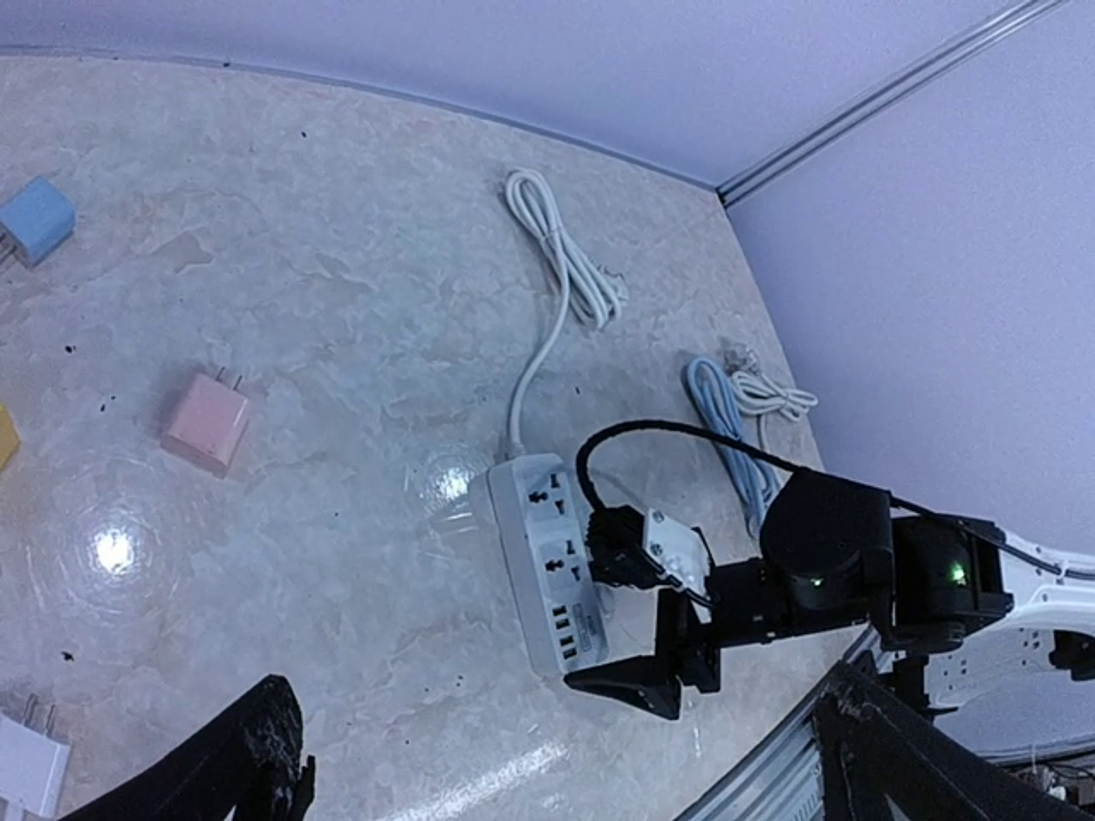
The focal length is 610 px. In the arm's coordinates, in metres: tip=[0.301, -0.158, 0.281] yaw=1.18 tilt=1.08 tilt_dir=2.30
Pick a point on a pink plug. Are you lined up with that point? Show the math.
Pink plug: at (211, 419)
Where the gripper would land if lowered straight down: (249, 680)
Offset right in the picture ≈ -0.046 m
Offset up in the picture ≈ 0.138 m
Picture right, in the arm's axes = (cos(yaw), sin(yaw)) = (cos(1.18), sin(1.18)) = (0.381, 0.925)
Picture up, in the arm's axes = (-sin(yaw), cos(yaw)) = (-0.925, 0.381)
Move = offset right × picture right + offset up × picture up = -0.046 × (0.381, 0.925) + 0.138 × (-0.925, 0.381) = (-0.145, 0.010) m
Target = tip + move = (0.301, -0.158) + (-0.145, 0.010) = (0.156, -0.148) m
Length of the move = √((-0.145)² + 0.010²) = 0.145 m
Lined up (within 0.02 m)? 0.145 ≥ 0.02, so no
